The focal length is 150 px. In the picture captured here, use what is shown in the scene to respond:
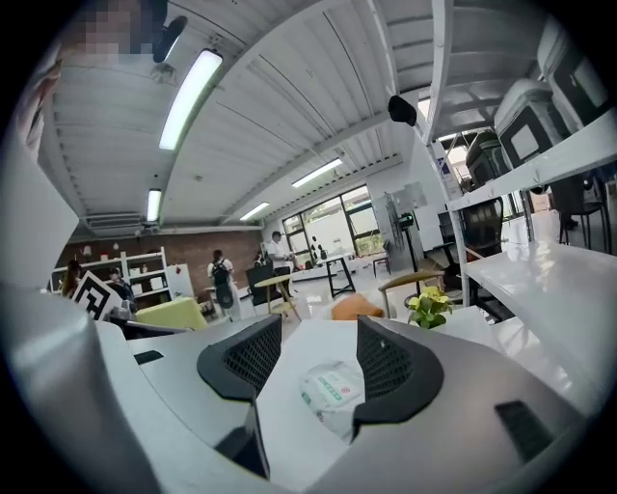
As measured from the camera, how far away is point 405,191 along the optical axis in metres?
3.117

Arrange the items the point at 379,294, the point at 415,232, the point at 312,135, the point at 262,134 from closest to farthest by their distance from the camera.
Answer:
the point at 379,294, the point at 262,134, the point at 312,135, the point at 415,232

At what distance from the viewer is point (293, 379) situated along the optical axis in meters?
0.308

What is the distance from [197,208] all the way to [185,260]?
156.2 cm

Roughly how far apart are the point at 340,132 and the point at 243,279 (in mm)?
5240

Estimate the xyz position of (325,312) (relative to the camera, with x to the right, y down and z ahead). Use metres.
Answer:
(0.115, 0.767, 1.591)

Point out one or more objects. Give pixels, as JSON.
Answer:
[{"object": "pack", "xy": [333, 387]}]

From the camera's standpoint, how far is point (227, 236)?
481.5 cm

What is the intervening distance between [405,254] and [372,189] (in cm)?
198.9

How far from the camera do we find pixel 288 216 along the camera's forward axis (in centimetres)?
493.5

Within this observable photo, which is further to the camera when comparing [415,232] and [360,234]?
[360,234]

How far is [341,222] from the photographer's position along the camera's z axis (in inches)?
175.84

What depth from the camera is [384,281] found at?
9.177 feet

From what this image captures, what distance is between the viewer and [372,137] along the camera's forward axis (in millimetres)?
2515

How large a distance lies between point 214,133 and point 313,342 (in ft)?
8.594

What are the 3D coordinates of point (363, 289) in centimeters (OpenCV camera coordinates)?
(94.6, 86.3, 269.5)

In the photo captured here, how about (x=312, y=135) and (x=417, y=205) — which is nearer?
(x=312, y=135)

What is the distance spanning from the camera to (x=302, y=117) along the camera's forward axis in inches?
68.88
